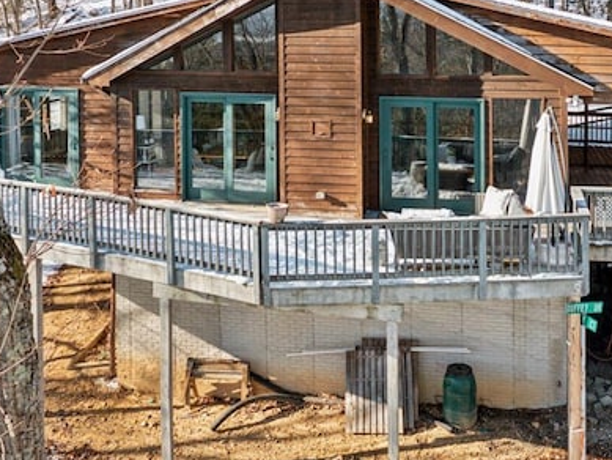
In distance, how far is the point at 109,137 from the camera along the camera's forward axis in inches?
654

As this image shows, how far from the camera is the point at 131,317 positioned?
52.0ft

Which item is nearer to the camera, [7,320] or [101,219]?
[7,320]

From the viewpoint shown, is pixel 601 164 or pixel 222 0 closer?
pixel 222 0

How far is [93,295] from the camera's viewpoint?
18.8 m

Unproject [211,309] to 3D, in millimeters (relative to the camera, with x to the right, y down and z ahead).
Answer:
(-1504, 1271, 15359)

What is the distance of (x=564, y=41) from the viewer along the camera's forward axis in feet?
46.0

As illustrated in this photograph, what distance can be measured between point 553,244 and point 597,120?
7.32m

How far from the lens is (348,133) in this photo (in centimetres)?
1431

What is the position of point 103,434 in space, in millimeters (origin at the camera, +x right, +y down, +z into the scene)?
(-3007, 3029, 14443)

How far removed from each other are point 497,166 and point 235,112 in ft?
14.0

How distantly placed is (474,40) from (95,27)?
689cm

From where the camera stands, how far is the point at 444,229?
11.4 m

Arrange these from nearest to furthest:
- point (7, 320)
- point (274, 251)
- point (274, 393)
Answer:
point (7, 320) < point (274, 251) < point (274, 393)

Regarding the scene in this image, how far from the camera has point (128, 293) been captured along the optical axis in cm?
1573

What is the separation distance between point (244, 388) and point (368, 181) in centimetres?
378

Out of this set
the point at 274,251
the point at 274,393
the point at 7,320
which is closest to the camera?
the point at 7,320

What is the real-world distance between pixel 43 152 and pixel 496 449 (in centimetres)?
946

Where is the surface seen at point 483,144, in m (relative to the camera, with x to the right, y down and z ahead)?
(2.66, -1.29, 14.00)

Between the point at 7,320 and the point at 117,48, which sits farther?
the point at 117,48

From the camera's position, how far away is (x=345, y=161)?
47.2ft

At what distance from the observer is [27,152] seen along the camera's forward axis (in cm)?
1765

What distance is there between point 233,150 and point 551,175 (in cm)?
528
